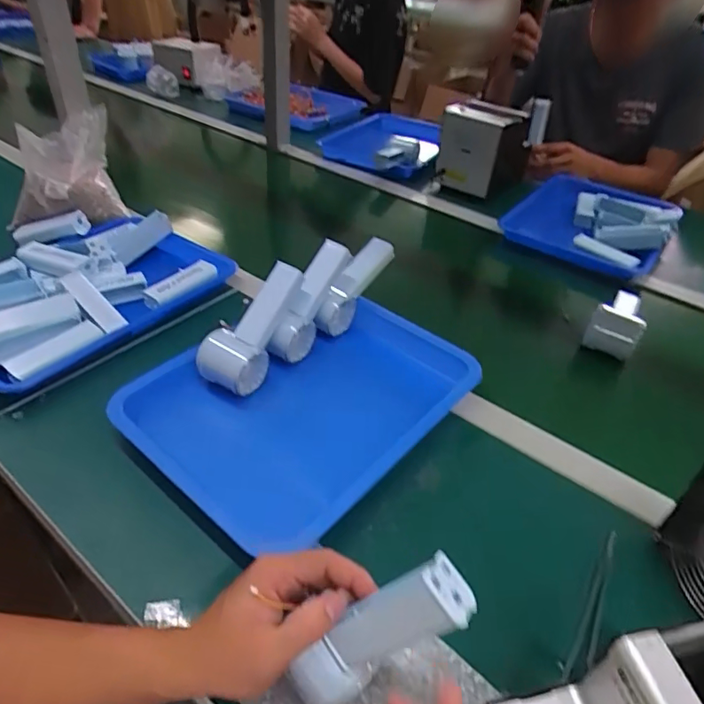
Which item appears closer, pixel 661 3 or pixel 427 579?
pixel 427 579

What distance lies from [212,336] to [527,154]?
34.58 inches

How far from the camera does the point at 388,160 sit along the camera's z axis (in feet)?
3.456

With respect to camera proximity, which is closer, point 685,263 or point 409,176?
point 685,263

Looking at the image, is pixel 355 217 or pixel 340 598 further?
pixel 355 217

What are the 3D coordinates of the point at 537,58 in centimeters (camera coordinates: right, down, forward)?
(36.8, -58.1, 103.6)

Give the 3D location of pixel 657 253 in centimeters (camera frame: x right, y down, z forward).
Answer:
(49.4, -16.0, 84.6)

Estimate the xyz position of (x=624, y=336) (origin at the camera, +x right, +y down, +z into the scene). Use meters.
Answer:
(0.344, -0.020, 0.660)

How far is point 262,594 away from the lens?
331 millimetres

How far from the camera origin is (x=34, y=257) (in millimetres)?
696

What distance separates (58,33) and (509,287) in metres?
0.865

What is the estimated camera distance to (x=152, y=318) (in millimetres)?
663

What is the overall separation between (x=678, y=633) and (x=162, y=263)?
76.7 cm

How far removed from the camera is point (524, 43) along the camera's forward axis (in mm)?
1016

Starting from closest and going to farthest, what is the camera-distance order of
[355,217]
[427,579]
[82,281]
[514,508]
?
[427,579] → [514,508] → [82,281] → [355,217]

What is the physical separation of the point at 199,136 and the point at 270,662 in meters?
1.582

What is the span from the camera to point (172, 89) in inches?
59.84

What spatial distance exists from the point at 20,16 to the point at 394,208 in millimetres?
2149

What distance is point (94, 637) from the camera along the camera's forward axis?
1.158 feet

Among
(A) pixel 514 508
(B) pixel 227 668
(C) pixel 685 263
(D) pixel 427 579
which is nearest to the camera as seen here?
(D) pixel 427 579

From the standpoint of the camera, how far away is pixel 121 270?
0.716 m

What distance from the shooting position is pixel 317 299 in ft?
2.040

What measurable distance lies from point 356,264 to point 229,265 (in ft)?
0.656
